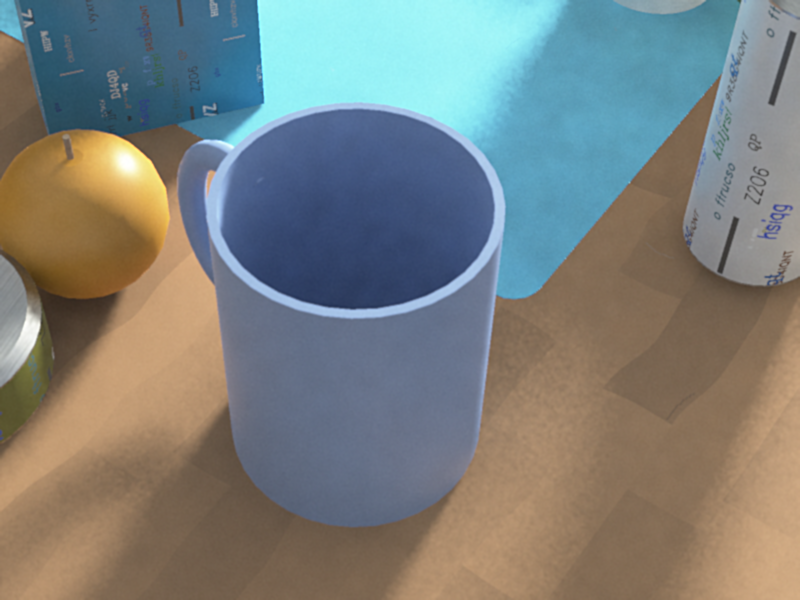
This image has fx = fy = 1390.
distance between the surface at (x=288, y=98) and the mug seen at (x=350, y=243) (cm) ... 14.0
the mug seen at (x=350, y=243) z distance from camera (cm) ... 48.5
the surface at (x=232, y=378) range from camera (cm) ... 44.4
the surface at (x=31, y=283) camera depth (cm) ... 49.1
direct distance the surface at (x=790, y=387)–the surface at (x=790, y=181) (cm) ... 7.6
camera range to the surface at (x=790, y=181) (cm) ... 49.2
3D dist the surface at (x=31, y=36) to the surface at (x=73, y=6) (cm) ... 2.0
